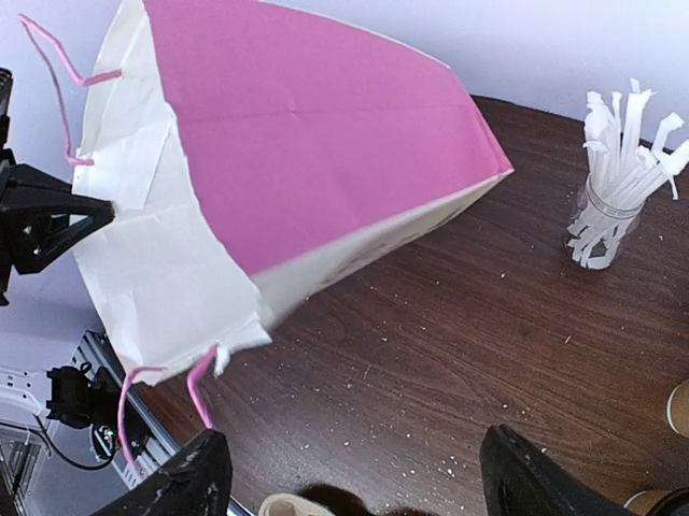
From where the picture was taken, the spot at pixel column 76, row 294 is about 23 in away.
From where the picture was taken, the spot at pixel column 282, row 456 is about 16 in away.
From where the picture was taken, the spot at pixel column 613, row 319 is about 13 in away.
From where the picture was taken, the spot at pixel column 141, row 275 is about 9 in away.
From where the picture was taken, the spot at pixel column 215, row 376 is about 18 in away.
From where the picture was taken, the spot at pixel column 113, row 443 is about 19 in away.
